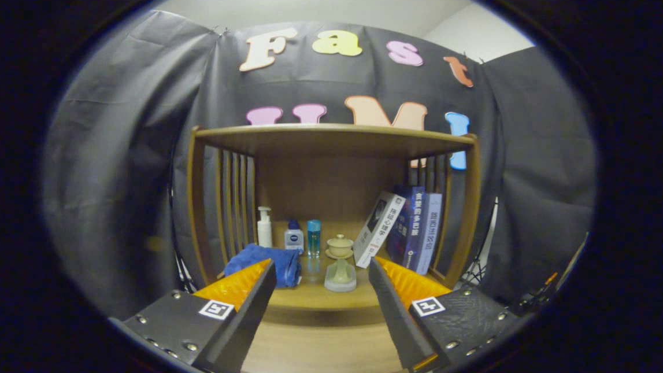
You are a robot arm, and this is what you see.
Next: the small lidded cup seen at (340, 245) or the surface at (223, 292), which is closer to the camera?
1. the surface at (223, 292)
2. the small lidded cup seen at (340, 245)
1. the surface at (223, 292)
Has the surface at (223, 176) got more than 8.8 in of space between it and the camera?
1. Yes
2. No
1. Yes
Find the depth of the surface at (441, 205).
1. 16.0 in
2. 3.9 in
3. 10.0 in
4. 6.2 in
1. 16.0 in
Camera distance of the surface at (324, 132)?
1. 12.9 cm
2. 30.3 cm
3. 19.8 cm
2. 30.3 cm
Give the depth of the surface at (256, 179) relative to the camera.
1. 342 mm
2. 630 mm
2. 630 mm
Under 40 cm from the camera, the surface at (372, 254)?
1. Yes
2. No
2. No
